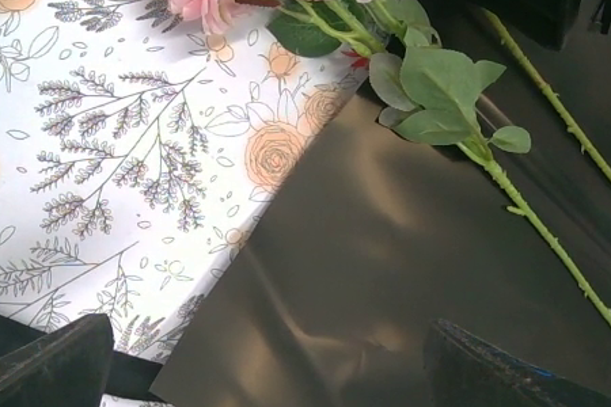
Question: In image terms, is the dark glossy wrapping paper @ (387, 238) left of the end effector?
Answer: No.

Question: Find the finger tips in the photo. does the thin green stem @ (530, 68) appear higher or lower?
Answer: Higher.

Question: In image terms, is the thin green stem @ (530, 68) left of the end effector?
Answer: No.

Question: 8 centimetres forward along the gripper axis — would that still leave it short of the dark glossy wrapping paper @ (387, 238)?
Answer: Yes.

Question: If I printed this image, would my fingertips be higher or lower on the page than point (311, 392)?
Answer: Higher.

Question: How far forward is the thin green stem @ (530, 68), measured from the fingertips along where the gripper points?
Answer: About 0.235 metres.

